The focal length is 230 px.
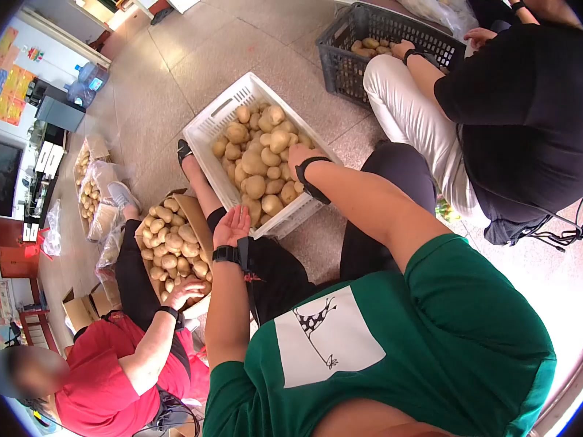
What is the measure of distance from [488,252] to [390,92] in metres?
0.766

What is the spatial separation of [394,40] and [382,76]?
50.1 cm

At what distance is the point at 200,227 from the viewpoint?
2.371 feet

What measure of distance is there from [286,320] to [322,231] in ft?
1.739

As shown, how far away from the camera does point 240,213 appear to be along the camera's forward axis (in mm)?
591

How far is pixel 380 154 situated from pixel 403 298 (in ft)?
0.800

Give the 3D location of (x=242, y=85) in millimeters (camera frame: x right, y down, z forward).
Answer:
(-173, -464, 673)

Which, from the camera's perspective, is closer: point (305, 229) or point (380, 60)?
point (380, 60)

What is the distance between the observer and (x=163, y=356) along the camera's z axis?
1.477 ft

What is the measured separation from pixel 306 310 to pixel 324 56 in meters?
0.765

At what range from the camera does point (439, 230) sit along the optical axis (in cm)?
23.9

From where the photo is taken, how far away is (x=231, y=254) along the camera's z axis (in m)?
0.464

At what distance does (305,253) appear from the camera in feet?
2.681

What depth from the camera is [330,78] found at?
2.483ft

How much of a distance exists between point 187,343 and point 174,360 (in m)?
0.146

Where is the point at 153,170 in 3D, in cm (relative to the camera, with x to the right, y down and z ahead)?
(-78.5, -26.6, 108.0)

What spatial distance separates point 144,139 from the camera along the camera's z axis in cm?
115.3

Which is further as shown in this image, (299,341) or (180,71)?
(180,71)

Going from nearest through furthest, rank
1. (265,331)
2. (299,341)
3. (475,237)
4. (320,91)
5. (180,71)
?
(299,341)
(265,331)
(475,237)
(320,91)
(180,71)

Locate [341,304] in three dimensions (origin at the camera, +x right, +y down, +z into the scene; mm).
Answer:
(65, 113, 274)

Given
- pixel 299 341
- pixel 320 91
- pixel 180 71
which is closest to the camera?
pixel 299 341

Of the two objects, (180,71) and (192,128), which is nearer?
(192,128)

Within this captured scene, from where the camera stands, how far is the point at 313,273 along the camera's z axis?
2.653ft
